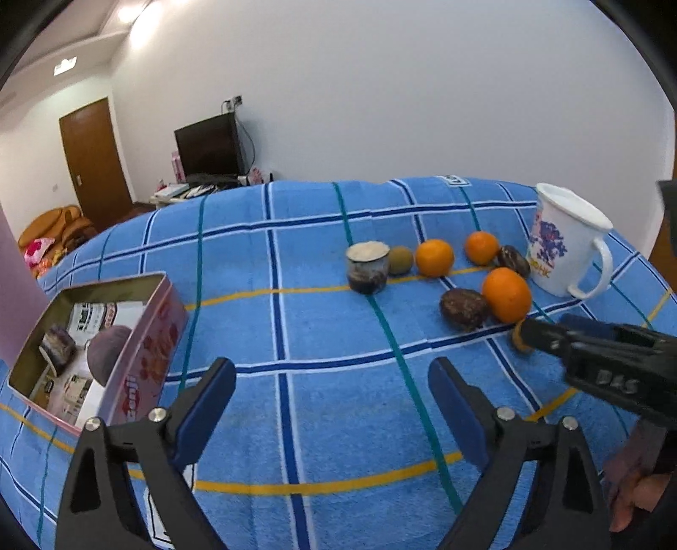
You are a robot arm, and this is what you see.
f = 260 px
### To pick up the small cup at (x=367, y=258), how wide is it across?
About 34 mm

